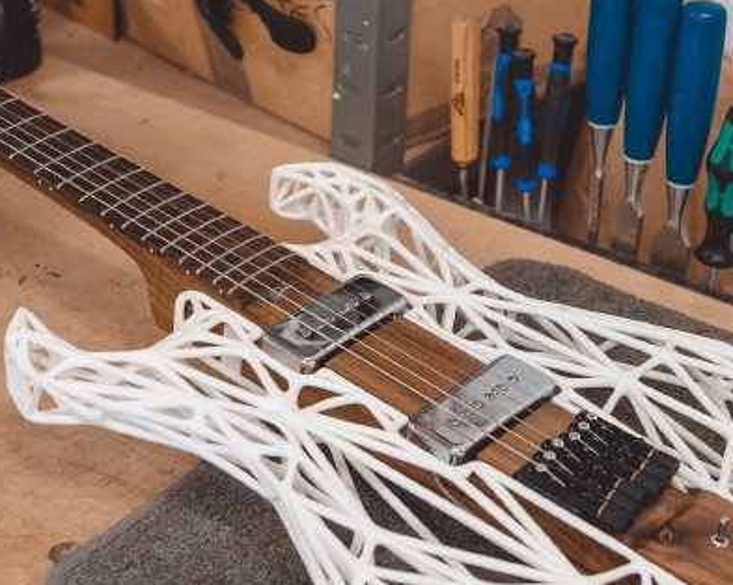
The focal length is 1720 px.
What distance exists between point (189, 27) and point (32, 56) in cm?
12

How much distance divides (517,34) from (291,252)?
0.87 ft

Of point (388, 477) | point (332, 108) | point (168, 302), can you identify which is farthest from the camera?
point (332, 108)

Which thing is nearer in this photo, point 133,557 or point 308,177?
point 133,557

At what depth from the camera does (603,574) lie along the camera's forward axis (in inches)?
28.4

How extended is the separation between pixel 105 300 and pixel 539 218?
1.08ft

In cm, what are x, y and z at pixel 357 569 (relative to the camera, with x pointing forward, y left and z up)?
(71, 0, -11)

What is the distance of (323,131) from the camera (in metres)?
1.22

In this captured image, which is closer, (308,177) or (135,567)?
(135,567)

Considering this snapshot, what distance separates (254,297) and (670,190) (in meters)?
0.32

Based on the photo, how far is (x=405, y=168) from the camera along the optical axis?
47.5 inches

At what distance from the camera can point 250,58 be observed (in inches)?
49.0

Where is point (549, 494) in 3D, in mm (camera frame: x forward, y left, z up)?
(760, -80, -89)

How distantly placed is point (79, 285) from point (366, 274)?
8.1 inches

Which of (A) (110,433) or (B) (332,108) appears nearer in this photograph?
(A) (110,433)

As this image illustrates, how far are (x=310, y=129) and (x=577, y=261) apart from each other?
0.83 ft

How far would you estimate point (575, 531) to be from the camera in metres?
0.75

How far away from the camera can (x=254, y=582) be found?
79 centimetres

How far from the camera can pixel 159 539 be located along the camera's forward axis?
2.66 feet

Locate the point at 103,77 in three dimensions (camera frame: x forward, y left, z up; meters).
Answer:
(1.26, 0.19, 0.16)

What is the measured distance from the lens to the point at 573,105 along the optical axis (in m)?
1.20

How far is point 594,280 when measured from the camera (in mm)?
1040

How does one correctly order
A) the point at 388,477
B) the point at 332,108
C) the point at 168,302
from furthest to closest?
the point at 332,108 → the point at 168,302 → the point at 388,477
